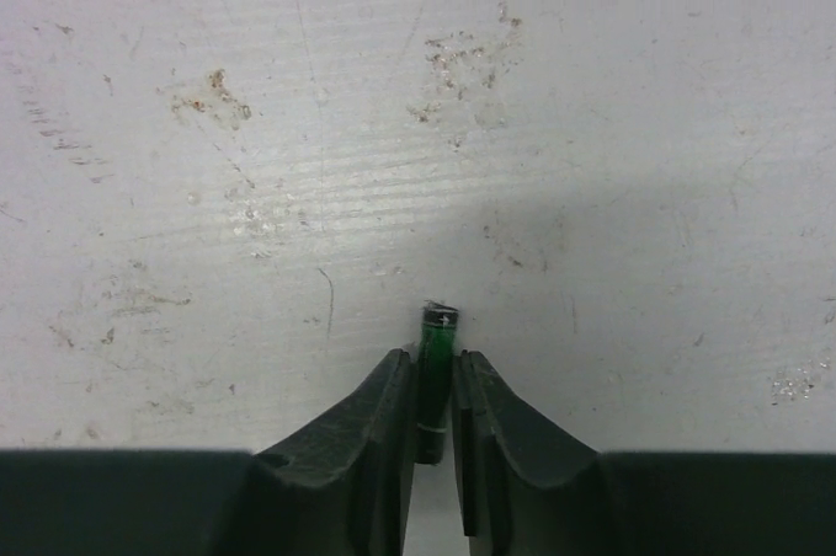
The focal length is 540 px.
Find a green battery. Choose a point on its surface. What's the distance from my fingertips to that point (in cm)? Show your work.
Where the fingertips would meet: pixel (433, 360), depth ≈ 14.9 cm
Green battery: pixel (438, 314), depth ≈ 14.4 cm
Forward = object depth − fingertip depth = 14.4 − 14.9 = -0.5 cm
Right of the fingertips ≈ 0.2 cm
Down from the fingertips ≈ -1.3 cm
Straight-line distance = √(forward² + right² + down²) = √((-0.5)² + 0.2² + (-1.3)²) = 1.4 cm
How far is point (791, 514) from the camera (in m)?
0.03
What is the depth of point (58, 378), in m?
0.15
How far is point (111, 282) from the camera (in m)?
0.15
